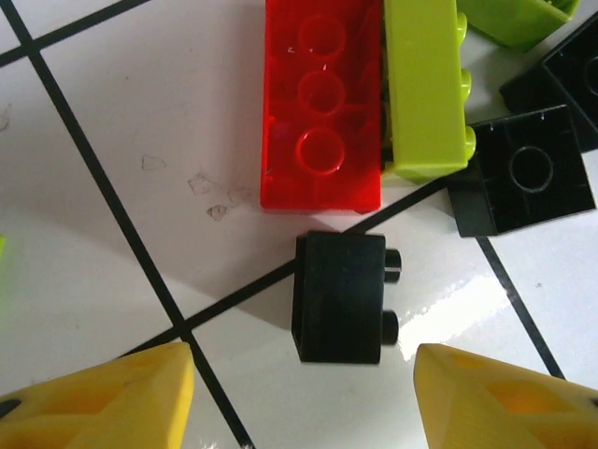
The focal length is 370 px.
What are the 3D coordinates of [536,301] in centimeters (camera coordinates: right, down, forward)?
(8.1, 2.5, 12.4)

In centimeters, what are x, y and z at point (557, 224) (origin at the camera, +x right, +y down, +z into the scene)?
(8.9, -0.1, 12.6)

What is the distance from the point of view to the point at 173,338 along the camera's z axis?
0.114m

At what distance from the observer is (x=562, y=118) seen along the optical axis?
0.104 metres

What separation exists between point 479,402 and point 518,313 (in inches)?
2.86

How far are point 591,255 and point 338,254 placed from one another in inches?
3.90

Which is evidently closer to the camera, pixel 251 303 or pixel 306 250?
pixel 306 250

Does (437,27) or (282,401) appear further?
(282,401)

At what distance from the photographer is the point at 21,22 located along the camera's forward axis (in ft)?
0.377

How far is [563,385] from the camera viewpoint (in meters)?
0.069

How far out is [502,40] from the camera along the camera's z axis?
12.3 cm

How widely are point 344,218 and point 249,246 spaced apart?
32 mm

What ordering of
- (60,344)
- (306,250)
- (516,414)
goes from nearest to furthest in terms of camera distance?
(516,414) → (306,250) → (60,344)

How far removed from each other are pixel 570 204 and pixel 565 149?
0.052 ft

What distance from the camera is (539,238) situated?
12.5 centimetres

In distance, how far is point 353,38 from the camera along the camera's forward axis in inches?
4.02

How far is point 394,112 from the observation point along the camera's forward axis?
3.61 inches

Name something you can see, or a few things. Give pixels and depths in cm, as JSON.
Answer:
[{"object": "red lego", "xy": [322, 103], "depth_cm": 10.0}, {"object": "black lego", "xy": [341, 297], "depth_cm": 8.8}]
